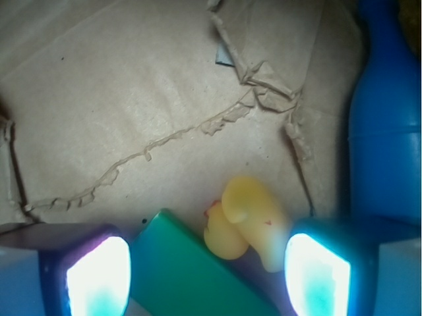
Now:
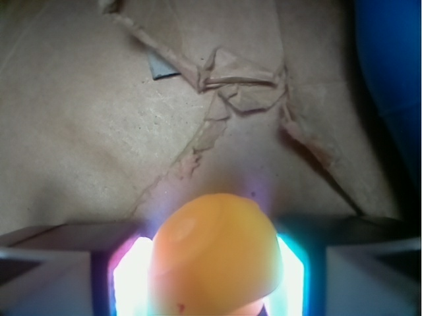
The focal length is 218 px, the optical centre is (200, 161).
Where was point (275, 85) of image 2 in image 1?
[290, 100]
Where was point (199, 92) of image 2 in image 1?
[241, 83]
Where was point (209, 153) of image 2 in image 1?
[230, 124]
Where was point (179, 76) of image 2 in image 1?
[233, 68]
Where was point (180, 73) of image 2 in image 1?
[234, 66]
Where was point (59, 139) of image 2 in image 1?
[136, 74]
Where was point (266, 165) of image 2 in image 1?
[263, 147]
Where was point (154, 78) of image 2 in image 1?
[216, 62]
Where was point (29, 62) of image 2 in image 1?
[136, 12]
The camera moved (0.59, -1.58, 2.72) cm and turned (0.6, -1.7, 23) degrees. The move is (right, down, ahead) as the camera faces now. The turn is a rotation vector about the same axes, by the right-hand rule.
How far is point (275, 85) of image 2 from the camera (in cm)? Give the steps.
In image 1: (290, 100)
Lens distortion: small
With the camera's turn undone = (290, 100) rotated by (-0.6, 1.7, -23) degrees = (266, 70)
Shift in y = 70 − 85 = -15 px
Pixels from centre = 70 − 161 = -91 px
Depth = (focal length × move down − pixels from centre × move ahead) / shift = (218 × (-1.58) − (-91) × 2.72) / (-15) = (-344.44 − (-247.52)) / (-15) = -96.92 / (-15) = 6.5 cm
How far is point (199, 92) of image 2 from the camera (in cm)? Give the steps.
In image 1: (241, 83)
Lens distortion: small
With the camera's turn undone = (241, 83) rotated by (-0.6, 1.7, -23) degrees = (214, 74)
Shift in y = 74 − 92 = -18 px
Pixels from centre = 74 − 161 = -87 px
Depth = (focal length × move down − pixels from centre × move ahead) / shift = (218 × (-1.58) − (-87) × 2.72) / (-18) = (-344.44 − (-236.64)) / (-18) = -107.8 / (-18) = 6.0 cm
